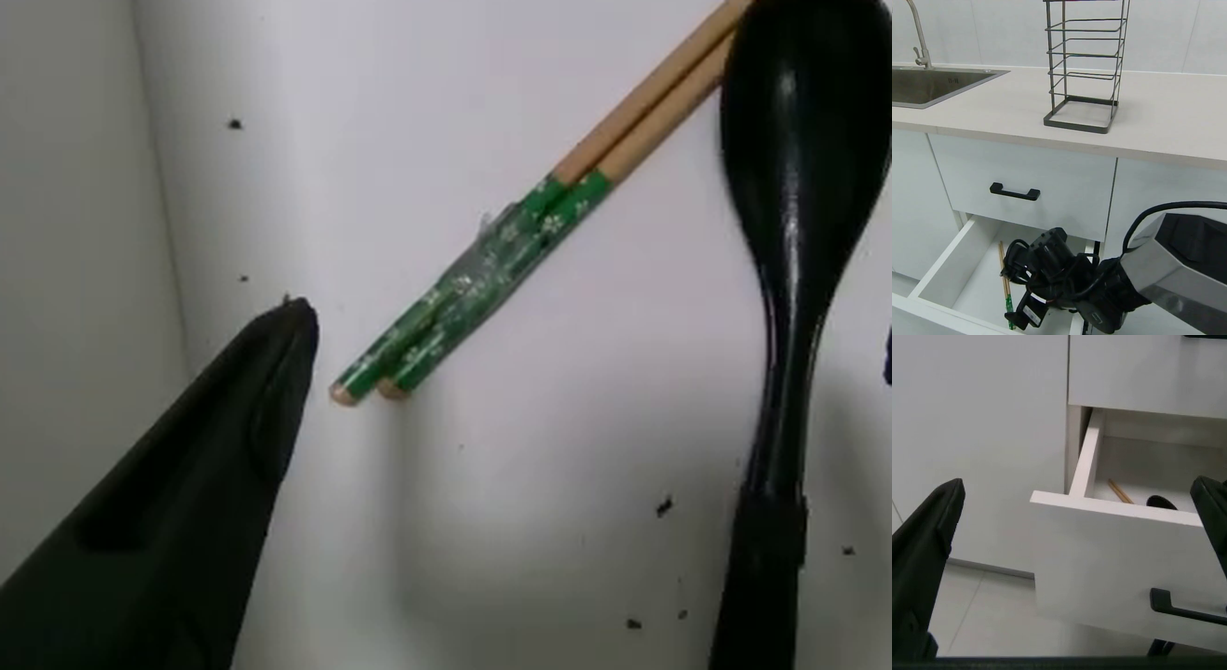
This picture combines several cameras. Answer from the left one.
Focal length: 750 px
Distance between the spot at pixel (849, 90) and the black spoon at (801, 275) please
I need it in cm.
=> 3.7 centimeters
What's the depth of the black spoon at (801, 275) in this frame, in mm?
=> 143 millimeters
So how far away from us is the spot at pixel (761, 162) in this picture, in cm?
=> 14.4 centimeters
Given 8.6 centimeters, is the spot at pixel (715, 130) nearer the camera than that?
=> no
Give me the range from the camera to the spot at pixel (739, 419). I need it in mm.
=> 152 millimeters
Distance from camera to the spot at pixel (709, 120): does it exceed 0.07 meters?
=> yes
